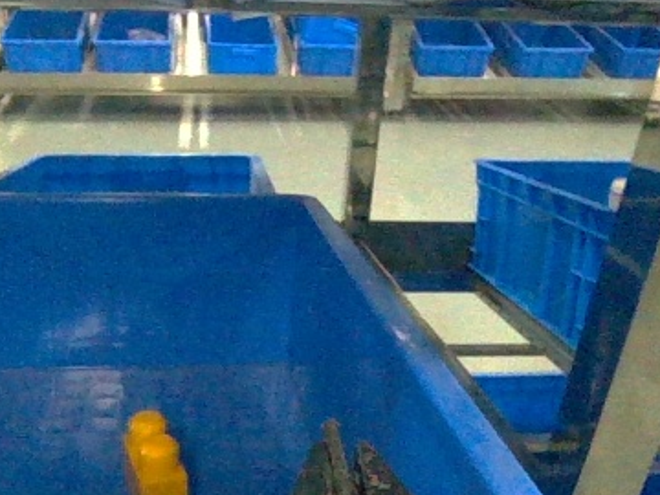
Estimate the camera's range to the yellow block located at 156,466. about 17.9 inches
Find the depth of the spot at pixel 505,184. about 41.8 inches
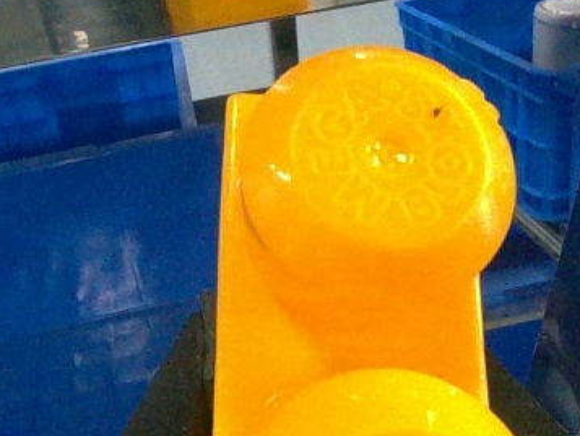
Estimate the camera's range to the yellow block located at 367,324. about 2.7 inches
Find the depth of the spot at pixel 259,409. about 2.8 inches
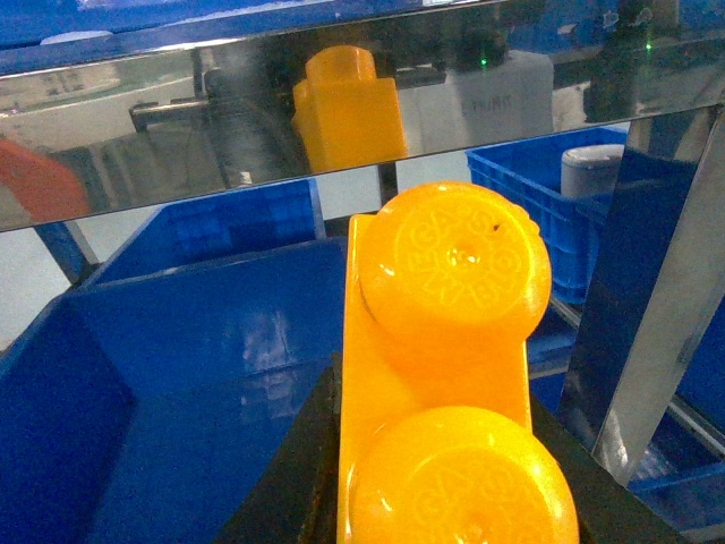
Estimate the camera's range to the spot at pixel 42,371. about 17.8 inches
Find the depth of the yellow block located at 446,341. about 2.5 inches
